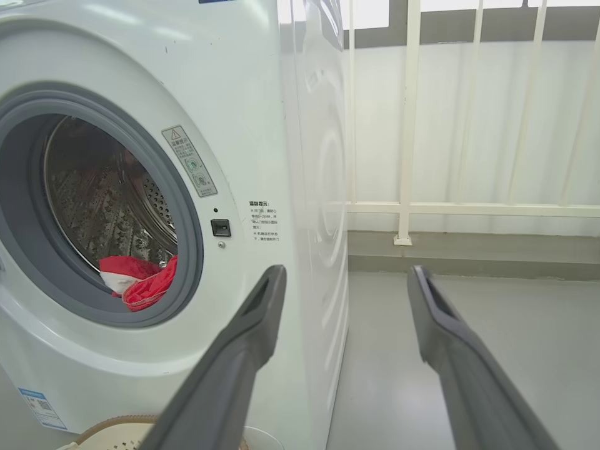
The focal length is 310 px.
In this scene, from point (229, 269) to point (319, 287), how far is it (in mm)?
131

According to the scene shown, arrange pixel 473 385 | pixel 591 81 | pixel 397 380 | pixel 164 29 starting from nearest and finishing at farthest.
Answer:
1. pixel 473 385
2. pixel 164 29
3. pixel 397 380
4. pixel 591 81

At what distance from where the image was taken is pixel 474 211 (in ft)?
3.42

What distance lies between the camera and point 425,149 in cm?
108.5

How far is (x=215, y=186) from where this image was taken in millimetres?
355

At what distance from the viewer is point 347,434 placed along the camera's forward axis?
578mm

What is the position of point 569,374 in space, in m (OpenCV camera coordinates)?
(0.610, 0.341, 0.612)

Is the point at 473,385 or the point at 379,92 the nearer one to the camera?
the point at 473,385

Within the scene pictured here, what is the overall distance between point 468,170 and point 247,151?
1.03 m

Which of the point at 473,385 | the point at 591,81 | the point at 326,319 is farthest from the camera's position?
the point at 591,81

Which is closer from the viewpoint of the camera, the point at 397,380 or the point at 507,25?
the point at 397,380

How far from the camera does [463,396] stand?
0.06 meters

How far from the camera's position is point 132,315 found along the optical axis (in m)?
0.47

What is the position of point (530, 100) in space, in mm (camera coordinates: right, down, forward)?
(774, -422, 931)

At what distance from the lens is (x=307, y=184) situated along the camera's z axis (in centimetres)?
36.2

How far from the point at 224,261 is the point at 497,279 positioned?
986mm

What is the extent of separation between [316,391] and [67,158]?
639mm

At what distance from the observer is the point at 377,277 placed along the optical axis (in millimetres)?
1059

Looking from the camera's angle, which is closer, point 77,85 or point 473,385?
point 473,385

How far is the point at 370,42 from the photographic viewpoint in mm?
993

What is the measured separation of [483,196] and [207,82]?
3.653ft

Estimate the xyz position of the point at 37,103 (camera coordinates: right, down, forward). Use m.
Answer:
(-0.299, -0.139, 0.368)

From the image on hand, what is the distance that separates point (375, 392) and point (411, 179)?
2.294 ft
